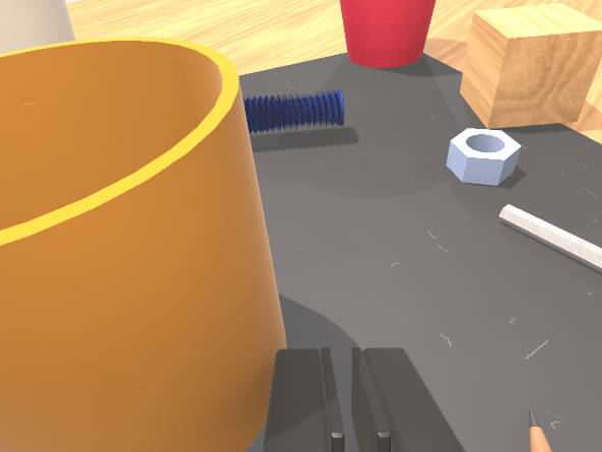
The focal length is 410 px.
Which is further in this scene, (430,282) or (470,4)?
(470,4)

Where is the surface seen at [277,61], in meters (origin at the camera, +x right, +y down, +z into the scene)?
(-0.018, -0.131, 0.325)

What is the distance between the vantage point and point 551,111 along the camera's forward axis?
21.3 centimetres

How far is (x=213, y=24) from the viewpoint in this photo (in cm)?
42.0

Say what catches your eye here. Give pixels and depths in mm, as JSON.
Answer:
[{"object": "hex key", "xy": [565, 243], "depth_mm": 146}, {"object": "nut", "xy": [482, 163], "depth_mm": 177}, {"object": "mug", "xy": [124, 268], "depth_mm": 57}, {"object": "cup", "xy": [387, 17], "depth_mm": 268}, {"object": "cube", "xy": [531, 64], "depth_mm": 196}]

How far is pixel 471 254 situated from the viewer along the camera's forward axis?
15.3 centimetres

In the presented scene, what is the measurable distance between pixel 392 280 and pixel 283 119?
107mm

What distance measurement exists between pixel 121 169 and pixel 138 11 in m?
0.456

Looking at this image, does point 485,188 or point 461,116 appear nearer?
point 485,188

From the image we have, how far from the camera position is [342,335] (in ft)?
0.431

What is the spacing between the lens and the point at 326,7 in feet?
1.429

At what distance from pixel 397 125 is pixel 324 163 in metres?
0.054

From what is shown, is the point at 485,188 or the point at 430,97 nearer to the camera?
the point at 485,188

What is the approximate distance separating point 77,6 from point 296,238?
55.8 centimetres

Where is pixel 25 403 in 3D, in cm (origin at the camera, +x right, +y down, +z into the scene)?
(-4.1, 2.7, 6.2)

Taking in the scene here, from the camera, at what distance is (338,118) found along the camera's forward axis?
0.702ft

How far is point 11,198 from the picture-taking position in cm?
11.6

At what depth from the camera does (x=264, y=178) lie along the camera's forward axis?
0.661 ft
